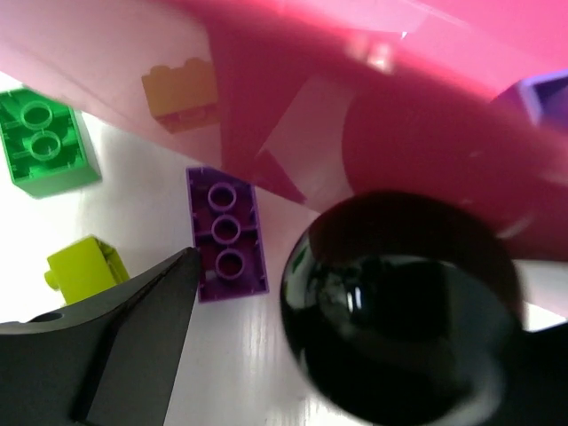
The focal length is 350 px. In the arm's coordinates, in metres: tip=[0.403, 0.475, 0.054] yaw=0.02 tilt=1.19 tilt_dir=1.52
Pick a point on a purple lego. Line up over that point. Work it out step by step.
Purple lego: at (227, 239)
Spot straight below the gripper: (266, 260)
Gap right in the image ≈ -0.018 m
Gap up in the image ≈ 0.009 m
Image right, in the arm's axes = (cos(yaw), sin(yaw)) = (cos(0.02), sin(0.02)) = (1.000, 0.020)
Image up, in the arm's axes = (-sin(yaw), cos(yaw)) = (-0.020, 1.000)
Move = gap right × image right + gap up × image up = -0.018 × (1.000, 0.020) + 0.009 × (-0.020, 1.000) = (-0.018, 0.009) m
New position = tip + move = (0.403, 0.475) + (-0.018, 0.009) = (0.385, 0.484) m
Distance to move = √((-0.018)² + 0.009²) = 0.02012 m
Lined up already (within 0.02 m)? 0.02012 ≥ 0.02, so no
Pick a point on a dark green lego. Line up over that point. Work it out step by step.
Dark green lego: at (50, 159)
Spot straight below the gripper: (266, 260)
Gap right in the image ≈ -0.099 m
Gap up in the image ≈ 0.042 m
Image right, in the arm's axes = (cos(yaw), sin(yaw)) = (cos(0.02), sin(0.02)) = (1.000, 0.020)
Image up, in the arm's axes = (-sin(yaw), cos(yaw)) = (-0.020, 1.000)
Move = gap right × image right + gap up × image up = -0.099 × (1.000, 0.020) + 0.042 × (-0.020, 1.000) = (-0.100, 0.040) m
New position = tip + move = (0.403, 0.475) + (-0.100, 0.040) = (0.303, 0.515) m
Distance to move = √((-0.100)² + 0.040²) = 0.108 m
Lined up already (within 0.02 m)? 0.108 ≥ 0.02, so no
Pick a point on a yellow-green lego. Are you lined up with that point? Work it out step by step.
Yellow-green lego: at (87, 268)
Spot straight below the gripper: (266, 260)
Gap right in the image ≈ -0.072 m
Gap up in the image ≈ -0.008 m
Image right, in the arm's axes = (cos(yaw), sin(yaw)) = (cos(0.02), sin(0.02)) = (1.000, 0.020)
Image up, in the arm's axes = (-sin(yaw), cos(yaw)) = (-0.020, 1.000)
Move = gap right × image right + gap up × image up = -0.072 × (1.000, 0.020) + (-0.008) × (-0.020, 1.000) = (-0.072, -0.009) m
New position = tip + move = (0.403, 0.475) + (-0.072, -0.009) = (0.331, 0.466) m
Distance to move = √((-0.072)² + (-0.009)²) = 0.073 m
Lined up (within 0.02 m)? 0.073 ≥ 0.02, so no
